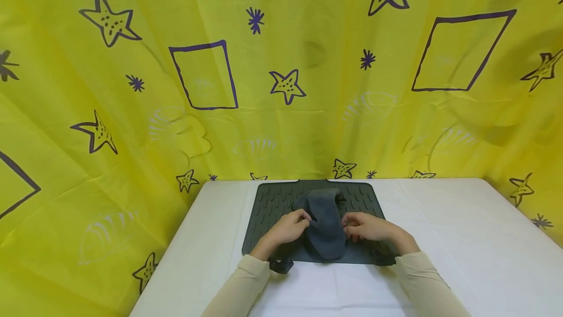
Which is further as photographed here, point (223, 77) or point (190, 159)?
point (190, 159)

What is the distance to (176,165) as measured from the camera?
28.43 inches

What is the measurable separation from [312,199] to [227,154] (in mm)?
336

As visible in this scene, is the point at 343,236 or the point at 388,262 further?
the point at 343,236

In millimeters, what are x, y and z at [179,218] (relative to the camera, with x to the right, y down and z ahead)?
(-325, 218, 681)

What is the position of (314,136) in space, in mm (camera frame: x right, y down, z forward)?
(114, -80, 654)

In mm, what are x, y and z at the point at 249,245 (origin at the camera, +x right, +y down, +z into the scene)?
(-78, 262, 567)

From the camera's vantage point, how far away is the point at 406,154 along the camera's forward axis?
0.673m

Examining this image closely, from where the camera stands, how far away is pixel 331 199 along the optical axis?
21.81 inches

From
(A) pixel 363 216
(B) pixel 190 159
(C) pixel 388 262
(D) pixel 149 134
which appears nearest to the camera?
(C) pixel 388 262

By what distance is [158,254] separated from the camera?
0.584m

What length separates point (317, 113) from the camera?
0.600m

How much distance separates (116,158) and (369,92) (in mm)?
640

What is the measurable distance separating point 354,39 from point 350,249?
549 millimetres

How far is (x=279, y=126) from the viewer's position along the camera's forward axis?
64.1cm

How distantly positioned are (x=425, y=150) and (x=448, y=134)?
0.249ft

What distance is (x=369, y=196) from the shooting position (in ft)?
2.214

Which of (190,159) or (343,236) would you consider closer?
(343,236)

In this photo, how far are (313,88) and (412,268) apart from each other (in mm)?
491

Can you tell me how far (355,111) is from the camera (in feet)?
1.943

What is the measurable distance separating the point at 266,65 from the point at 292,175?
42.7cm

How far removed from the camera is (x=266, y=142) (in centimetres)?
68.3

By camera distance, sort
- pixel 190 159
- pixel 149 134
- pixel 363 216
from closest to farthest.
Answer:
pixel 363 216
pixel 149 134
pixel 190 159
